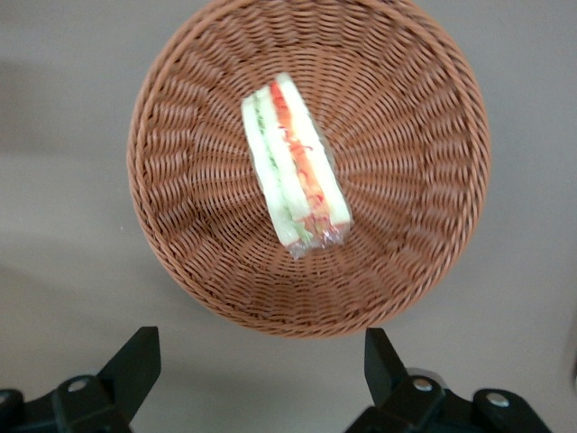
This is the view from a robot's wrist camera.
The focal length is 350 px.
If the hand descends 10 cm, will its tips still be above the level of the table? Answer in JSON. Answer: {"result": true}
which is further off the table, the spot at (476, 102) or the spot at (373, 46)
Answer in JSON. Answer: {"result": "spot at (476, 102)"}
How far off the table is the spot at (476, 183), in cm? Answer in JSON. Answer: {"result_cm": 5.9}
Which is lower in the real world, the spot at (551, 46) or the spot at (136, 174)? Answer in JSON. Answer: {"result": "spot at (551, 46)"}
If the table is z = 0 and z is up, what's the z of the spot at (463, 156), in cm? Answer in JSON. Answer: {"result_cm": 4.9}
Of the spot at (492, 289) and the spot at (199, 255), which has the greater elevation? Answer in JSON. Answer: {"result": "spot at (199, 255)"}
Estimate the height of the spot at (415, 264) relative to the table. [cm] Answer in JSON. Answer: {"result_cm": 4.1}
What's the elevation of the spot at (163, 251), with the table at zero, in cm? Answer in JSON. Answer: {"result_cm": 5.4}
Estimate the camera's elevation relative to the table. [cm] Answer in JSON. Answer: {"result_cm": 33.8}
